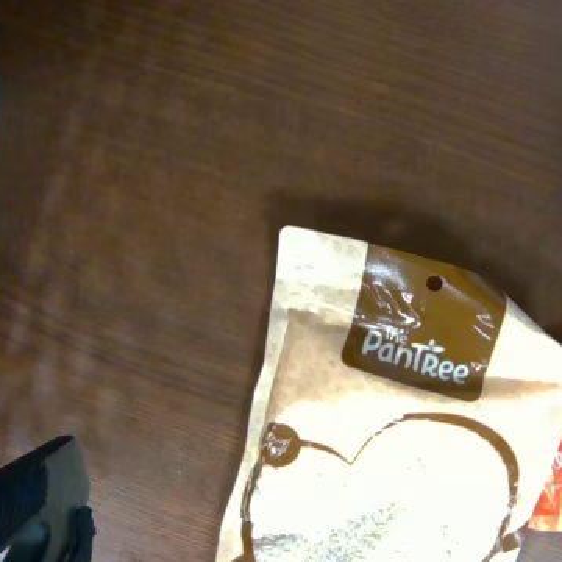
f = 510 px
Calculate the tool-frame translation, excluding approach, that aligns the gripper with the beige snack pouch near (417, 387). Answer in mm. 38 millimetres to the right / 82 millimetres down
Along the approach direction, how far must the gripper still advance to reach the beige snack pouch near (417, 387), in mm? approx. 128 millimetres
